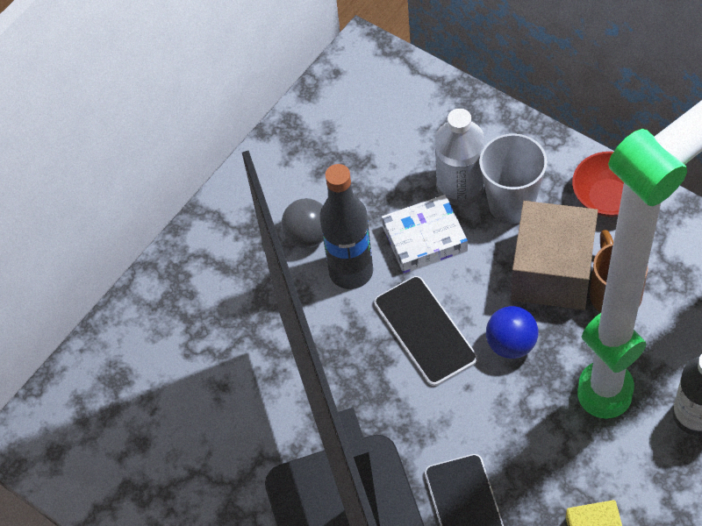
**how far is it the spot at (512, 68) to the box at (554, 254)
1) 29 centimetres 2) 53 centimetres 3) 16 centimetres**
2

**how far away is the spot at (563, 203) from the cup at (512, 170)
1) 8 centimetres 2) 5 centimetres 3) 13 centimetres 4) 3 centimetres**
1

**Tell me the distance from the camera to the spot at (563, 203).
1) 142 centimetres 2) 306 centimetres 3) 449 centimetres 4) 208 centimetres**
4

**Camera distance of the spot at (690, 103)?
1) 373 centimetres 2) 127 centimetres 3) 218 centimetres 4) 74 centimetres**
3

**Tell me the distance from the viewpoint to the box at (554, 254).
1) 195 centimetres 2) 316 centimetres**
1

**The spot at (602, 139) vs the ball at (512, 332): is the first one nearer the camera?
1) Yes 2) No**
2

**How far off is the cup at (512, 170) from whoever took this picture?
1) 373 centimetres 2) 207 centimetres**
2

